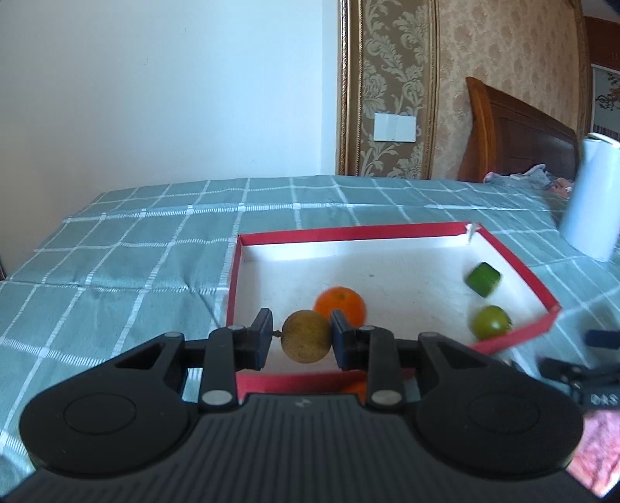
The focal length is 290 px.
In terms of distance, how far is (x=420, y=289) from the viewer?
280 millimetres

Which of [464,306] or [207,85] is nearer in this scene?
[464,306]

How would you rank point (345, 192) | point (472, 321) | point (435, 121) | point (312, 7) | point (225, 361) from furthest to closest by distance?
point (435, 121), point (312, 7), point (345, 192), point (472, 321), point (225, 361)

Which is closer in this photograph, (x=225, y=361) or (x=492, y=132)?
(x=225, y=361)

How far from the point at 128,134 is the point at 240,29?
42.2 centimetres

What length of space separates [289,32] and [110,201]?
65.7 centimetres

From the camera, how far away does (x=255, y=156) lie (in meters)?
0.815

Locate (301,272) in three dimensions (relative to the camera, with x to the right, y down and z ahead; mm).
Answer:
(0, 29, 307)

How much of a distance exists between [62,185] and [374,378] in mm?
929

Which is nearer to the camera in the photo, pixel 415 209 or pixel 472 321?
pixel 472 321

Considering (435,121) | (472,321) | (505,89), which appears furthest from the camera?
(505,89)

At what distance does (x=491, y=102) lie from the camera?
90.8 centimetres

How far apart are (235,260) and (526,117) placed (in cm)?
159.2

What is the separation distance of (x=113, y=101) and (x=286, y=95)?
497 millimetres

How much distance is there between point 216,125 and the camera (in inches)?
28.82

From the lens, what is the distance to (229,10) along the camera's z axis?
0.579 m

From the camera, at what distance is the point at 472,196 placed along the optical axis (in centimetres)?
55.1

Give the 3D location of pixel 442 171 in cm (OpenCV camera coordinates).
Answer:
(57.6, -30.0, 106.1)

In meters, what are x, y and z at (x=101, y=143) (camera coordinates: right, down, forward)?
(-0.555, -0.281, 0.624)

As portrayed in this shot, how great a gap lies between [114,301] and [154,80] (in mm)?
643

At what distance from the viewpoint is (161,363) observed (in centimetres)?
7.2

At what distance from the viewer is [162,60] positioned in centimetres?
58.8

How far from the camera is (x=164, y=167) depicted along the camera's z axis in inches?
28.72
